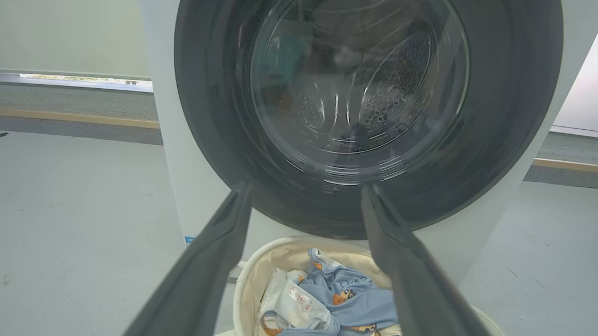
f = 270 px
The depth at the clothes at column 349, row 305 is 42.2 centimetres.
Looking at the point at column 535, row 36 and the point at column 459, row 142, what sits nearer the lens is the point at column 535, row 36.
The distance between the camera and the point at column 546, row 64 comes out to 29.6 centimetres.
